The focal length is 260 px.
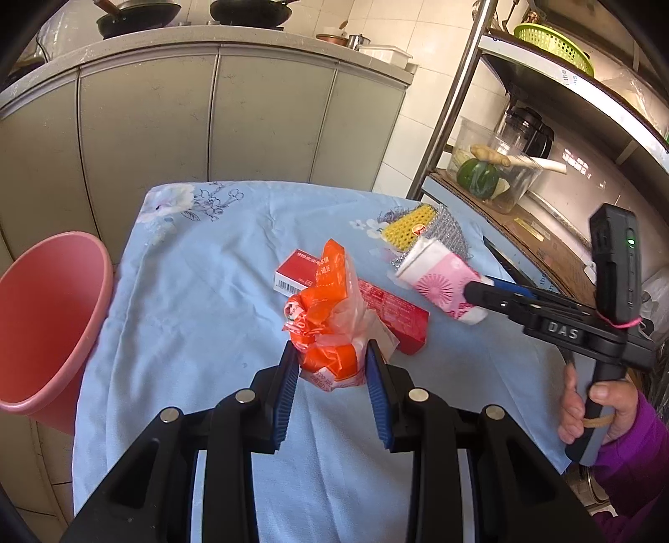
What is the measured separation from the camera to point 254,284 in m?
0.223

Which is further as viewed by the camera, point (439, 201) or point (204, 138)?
point (204, 138)

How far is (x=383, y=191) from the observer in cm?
115.6

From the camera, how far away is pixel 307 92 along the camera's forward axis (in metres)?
0.661

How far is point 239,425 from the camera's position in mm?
64

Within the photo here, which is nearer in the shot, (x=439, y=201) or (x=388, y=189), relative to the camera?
(x=439, y=201)

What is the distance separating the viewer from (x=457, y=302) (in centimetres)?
20.3

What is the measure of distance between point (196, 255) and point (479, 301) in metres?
0.261

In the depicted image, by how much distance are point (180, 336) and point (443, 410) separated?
0.597 feet

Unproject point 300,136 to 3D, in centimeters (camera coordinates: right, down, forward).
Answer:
(-11.1, -50.4, 77.9)

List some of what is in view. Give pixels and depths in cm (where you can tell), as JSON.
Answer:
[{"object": "blue floral cloth", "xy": [201, 301], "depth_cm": 19.7}, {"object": "pink bin", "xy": [46, 326]}]

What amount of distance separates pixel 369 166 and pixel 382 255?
915 millimetres

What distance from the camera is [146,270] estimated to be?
0.193 meters

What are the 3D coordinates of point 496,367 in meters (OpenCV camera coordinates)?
(0.174, 0.089, 0.223)

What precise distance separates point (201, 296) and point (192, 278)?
0.076ft

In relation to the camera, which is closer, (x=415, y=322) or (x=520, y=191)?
(x=415, y=322)

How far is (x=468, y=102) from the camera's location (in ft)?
2.184

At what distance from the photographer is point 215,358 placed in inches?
6.58
